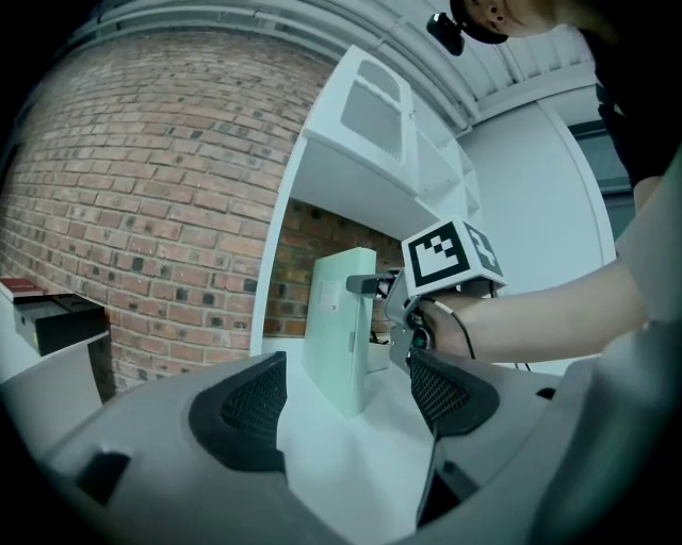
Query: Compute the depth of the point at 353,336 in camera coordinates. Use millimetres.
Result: Depth: 256 millimetres.
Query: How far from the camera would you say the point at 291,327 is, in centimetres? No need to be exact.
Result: About 52 centimetres from the camera.
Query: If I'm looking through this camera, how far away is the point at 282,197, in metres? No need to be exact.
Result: Its depth is about 0.22 metres.
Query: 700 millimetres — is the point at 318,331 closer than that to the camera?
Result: yes
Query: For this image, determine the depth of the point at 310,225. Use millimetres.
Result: I'd say 557 millimetres.
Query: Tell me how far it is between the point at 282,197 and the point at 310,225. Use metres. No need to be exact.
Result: ~0.34 metres
